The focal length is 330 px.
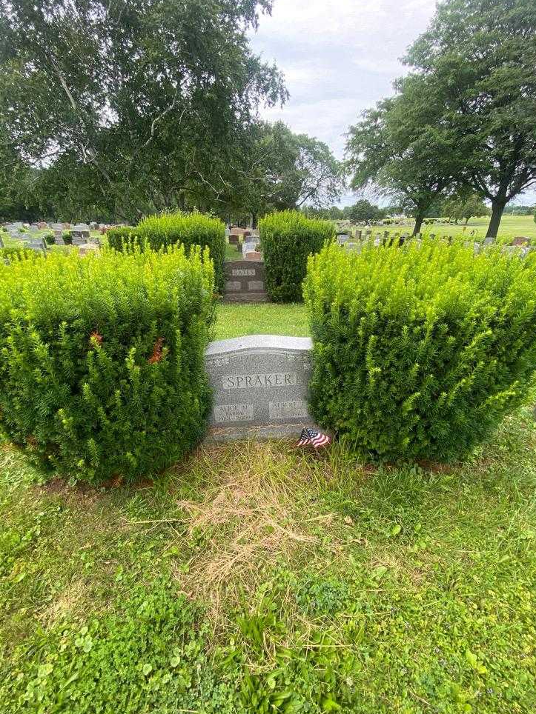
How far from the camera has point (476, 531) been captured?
7.55ft

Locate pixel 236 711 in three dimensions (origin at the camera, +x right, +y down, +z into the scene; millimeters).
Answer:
(-144, 1643, 1525)

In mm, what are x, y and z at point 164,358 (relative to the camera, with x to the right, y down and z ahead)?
(-683, 12, 2200)

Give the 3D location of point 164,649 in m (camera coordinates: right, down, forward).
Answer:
(-0.54, 1.53, 1.73)

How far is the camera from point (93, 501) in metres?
2.53

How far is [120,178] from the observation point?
1647 cm

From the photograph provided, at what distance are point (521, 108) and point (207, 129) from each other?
15.1 meters

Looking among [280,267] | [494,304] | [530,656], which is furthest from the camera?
[280,267]

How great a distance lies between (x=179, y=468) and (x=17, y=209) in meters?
56.7

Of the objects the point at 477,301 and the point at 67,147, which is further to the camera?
the point at 67,147

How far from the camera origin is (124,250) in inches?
128

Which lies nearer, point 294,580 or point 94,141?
point 294,580

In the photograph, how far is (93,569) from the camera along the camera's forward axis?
2.10m

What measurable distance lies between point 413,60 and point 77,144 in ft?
63.2

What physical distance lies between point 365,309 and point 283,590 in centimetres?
183

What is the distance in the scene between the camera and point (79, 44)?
14.7 meters

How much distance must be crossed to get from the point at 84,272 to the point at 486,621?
3292 mm

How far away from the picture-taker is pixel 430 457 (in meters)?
2.70

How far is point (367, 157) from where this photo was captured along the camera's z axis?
23397 millimetres

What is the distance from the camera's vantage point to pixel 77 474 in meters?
2.39

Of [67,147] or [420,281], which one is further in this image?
[67,147]

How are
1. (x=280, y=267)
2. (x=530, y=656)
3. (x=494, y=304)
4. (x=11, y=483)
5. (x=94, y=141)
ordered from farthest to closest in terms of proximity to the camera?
1. (x=94, y=141)
2. (x=280, y=267)
3. (x=11, y=483)
4. (x=494, y=304)
5. (x=530, y=656)

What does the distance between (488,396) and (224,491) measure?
81.8 inches
